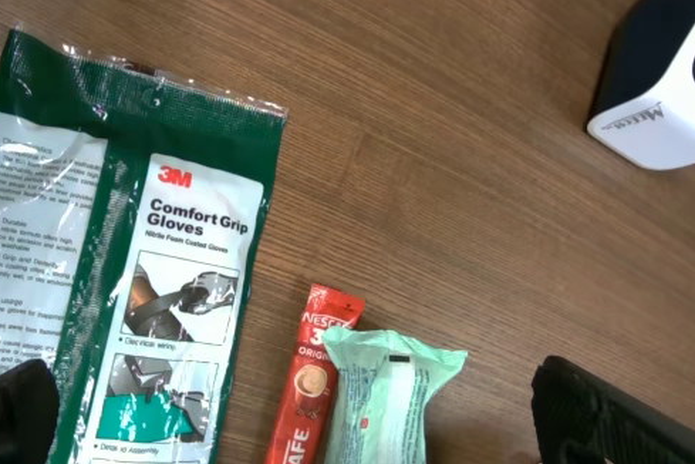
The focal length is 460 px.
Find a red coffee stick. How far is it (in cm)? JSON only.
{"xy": [333, 306], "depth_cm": 25.2}
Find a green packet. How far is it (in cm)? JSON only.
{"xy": [115, 194], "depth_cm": 21.2}
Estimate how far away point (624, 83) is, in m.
0.312
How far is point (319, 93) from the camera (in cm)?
26.6
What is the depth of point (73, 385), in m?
0.202
